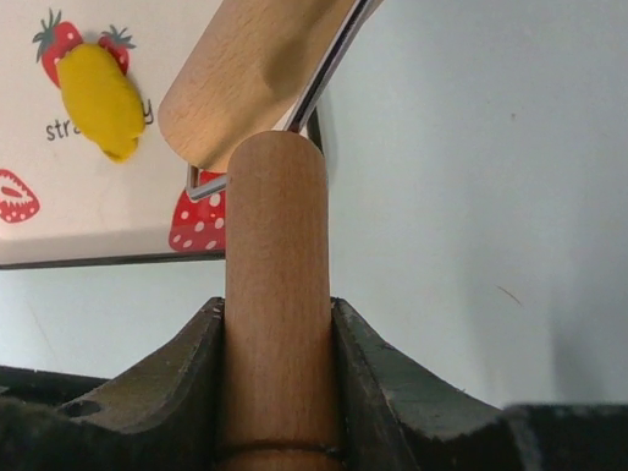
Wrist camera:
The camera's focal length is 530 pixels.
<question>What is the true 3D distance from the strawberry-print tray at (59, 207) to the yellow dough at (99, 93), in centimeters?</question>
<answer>10.9</answer>
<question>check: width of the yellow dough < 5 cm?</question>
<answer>no</answer>
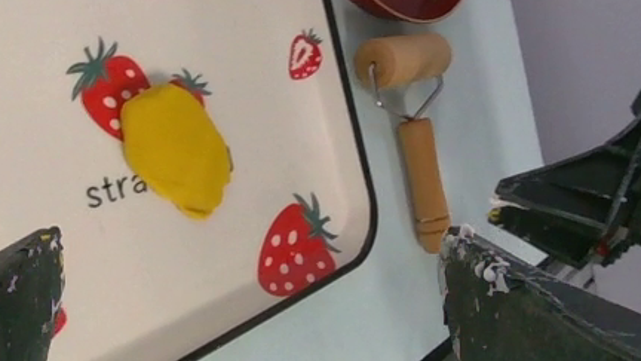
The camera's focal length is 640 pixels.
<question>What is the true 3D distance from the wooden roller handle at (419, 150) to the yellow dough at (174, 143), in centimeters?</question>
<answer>25.0</answer>
